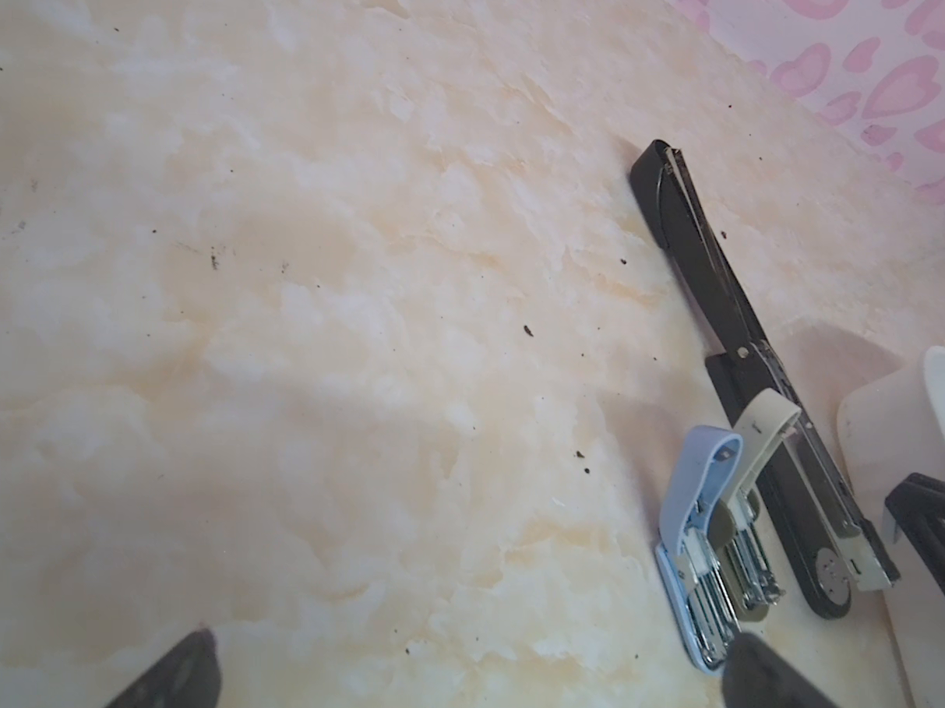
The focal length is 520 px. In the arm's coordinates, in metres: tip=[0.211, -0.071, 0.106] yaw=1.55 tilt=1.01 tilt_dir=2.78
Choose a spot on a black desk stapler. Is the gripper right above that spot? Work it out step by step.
Black desk stapler: pixel (836, 551)
Where the gripper would land: (317, 654)
Error right in the picture ≈ 0.268 m
Error up in the picture ≈ 0.043 m
Picture right, in the arm's axes = (cos(yaw), sin(yaw)) = (cos(1.55), sin(1.55)) = (0.021, 1.000)
Picture up, in the arm's axes = (-sin(yaw), cos(yaw)) = (-1.000, 0.021)
Move = error right · picture right + error up · picture up = 0.268 · (0.021, 1.000) + 0.043 · (-1.000, 0.021) = (-0.037, 0.269) m
Target = tip + move = (0.211, -0.071) + (-0.037, 0.269) = (0.174, 0.198) m
Length of the move = √((-0.037)² + 0.269²) = 0.272 m
Lined up (within 0.02 m)? 0.272 ≥ 0.02, so no
